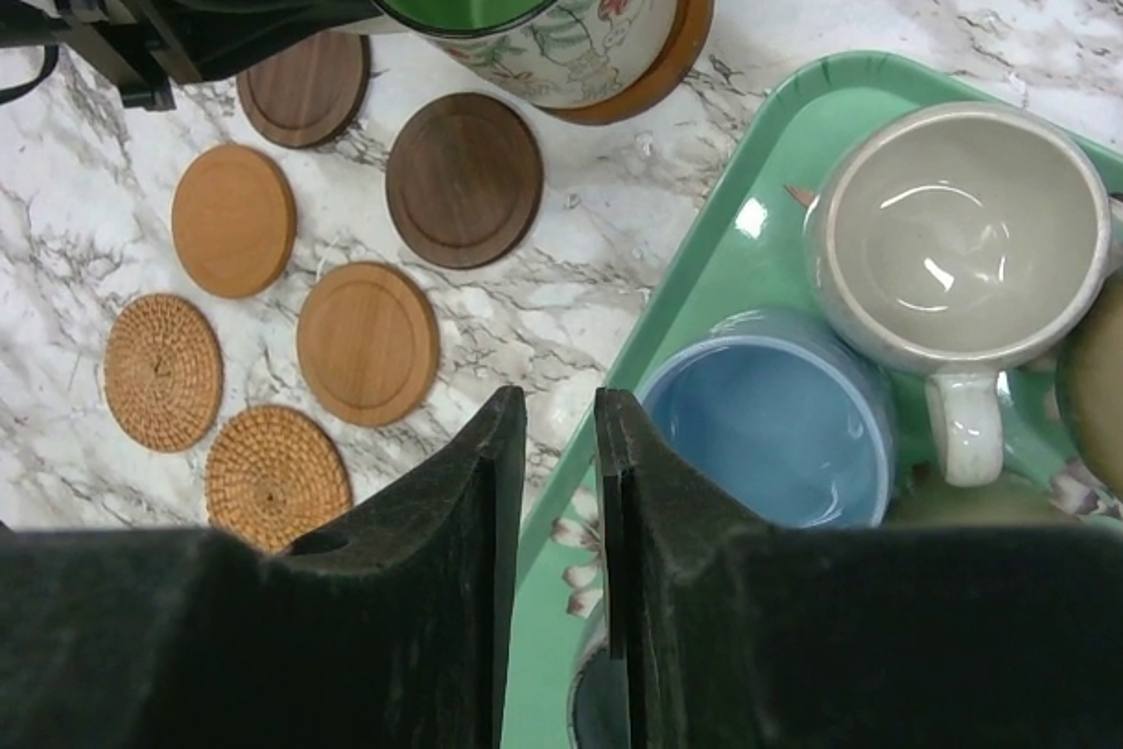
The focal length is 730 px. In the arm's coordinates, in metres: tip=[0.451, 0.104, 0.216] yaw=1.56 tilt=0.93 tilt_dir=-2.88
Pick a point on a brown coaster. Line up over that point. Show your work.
Brown coaster: at (696, 26)
Spot straight below the gripper: (676, 362)
Error right in the image ≈ -0.005 m, after correcting for the viewing angle (in raw pixels, the point is right of the landing spot)
Error up in the image ≈ 0.141 m
Image right, in the arm's axes = (cos(yaw), sin(yaw)) = (cos(1.56), sin(1.56)) = (0.011, 1.000)
Image up, in the arm's axes = (-sin(yaw), cos(yaw)) = (-1.000, 0.011)
Move = error right × image right + error up × image up = -0.005 × (0.011, 1.000) + 0.141 × (-1.000, 0.011) = (-0.141, -0.003) m
Goal = tip + move = (0.451, 0.104) + (-0.141, -0.003) = (0.310, 0.101) m
Length of the move = √((-0.141)² + (-0.003)²) = 0.141 m
Lined up to begin with (within 0.02 m)? 0.141 ≥ 0.02, so no
